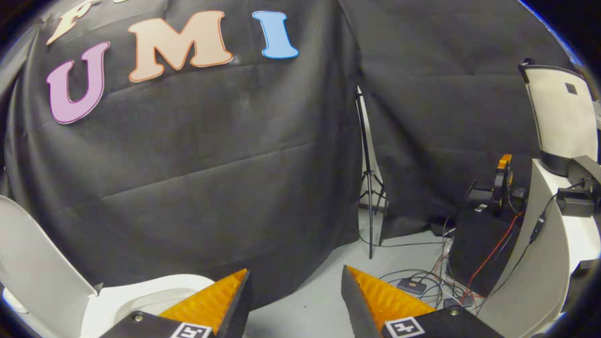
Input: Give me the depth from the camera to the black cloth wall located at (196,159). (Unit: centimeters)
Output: Approximately 69.4cm.
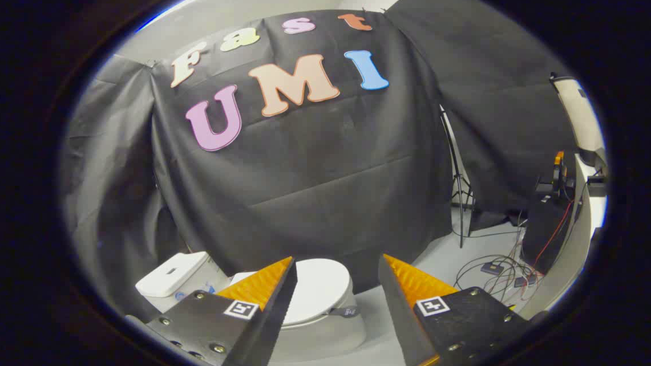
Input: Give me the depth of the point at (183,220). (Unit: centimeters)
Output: Approximately 68.9cm.
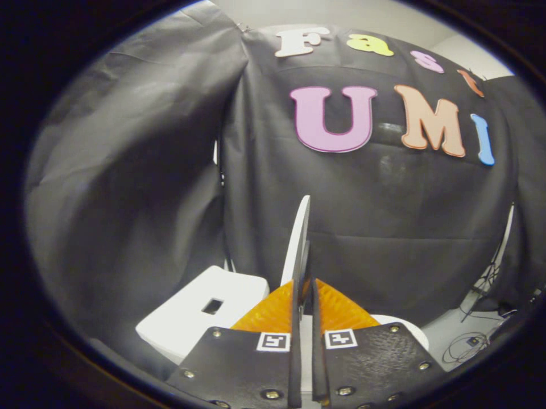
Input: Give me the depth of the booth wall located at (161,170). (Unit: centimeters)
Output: Approximately 38.5cm.
